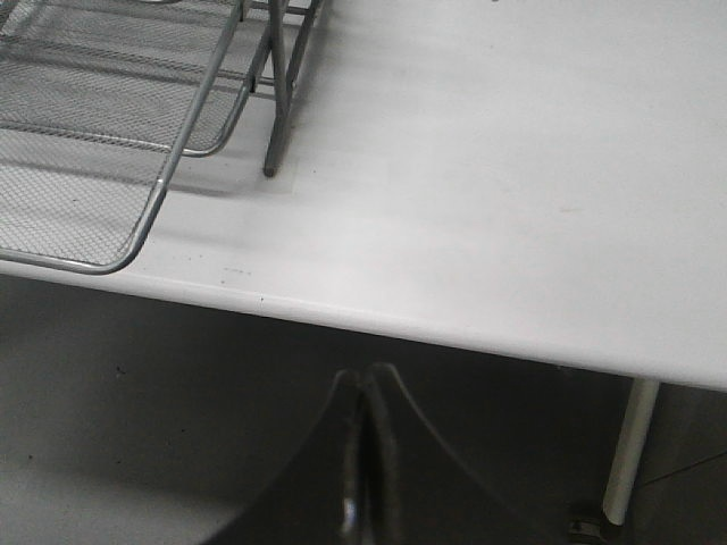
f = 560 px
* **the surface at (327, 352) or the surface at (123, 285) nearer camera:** surface at (123, 285)
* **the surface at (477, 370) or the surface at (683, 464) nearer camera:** surface at (683, 464)
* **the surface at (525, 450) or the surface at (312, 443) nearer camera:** surface at (312, 443)
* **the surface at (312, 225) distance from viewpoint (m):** 0.436
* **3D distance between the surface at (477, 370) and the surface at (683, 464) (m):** 0.385
